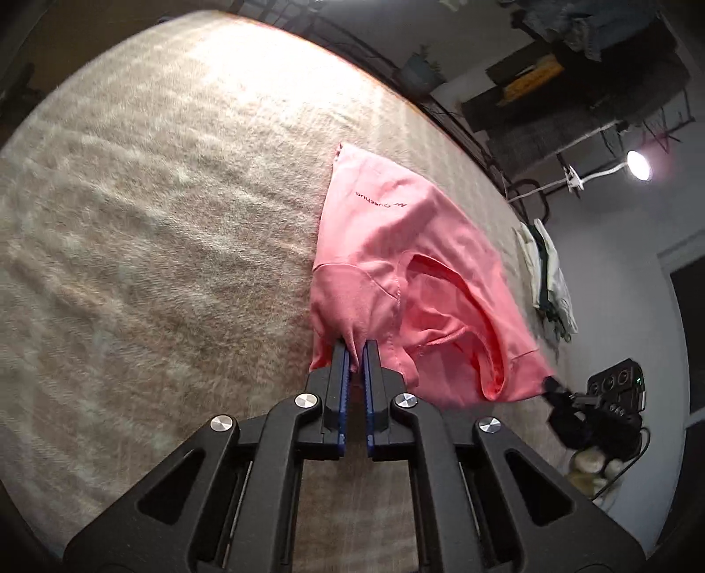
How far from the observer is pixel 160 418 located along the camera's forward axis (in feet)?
0.314

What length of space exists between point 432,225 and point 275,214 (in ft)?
0.507

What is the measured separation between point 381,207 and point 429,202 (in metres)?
0.068

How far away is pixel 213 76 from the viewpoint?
181 mm

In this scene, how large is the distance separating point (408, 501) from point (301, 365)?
144mm

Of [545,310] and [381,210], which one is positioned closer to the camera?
[381,210]

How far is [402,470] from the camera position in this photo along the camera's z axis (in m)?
0.165

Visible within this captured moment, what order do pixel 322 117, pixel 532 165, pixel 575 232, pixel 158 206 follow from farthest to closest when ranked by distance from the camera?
pixel 575 232
pixel 532 165
pixel 322 117
pixel 158 206

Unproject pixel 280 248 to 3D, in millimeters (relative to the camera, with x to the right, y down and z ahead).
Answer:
(-46, -20, 165)

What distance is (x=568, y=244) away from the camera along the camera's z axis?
1173mm

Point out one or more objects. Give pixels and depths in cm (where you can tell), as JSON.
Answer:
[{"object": "beige blanket", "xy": [154, 221], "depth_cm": 12.4}, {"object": "pink shirt", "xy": [397, 265]}]

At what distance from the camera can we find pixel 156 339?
0.108 meters

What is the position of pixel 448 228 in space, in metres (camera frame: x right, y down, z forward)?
(0.100, -0.056, 0.272)

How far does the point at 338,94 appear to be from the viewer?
27.6 cm

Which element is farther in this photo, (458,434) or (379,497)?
(379,497)

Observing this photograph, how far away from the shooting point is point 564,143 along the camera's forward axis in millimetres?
553

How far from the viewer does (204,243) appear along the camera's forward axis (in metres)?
0.138

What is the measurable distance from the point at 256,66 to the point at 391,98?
9.17 inches
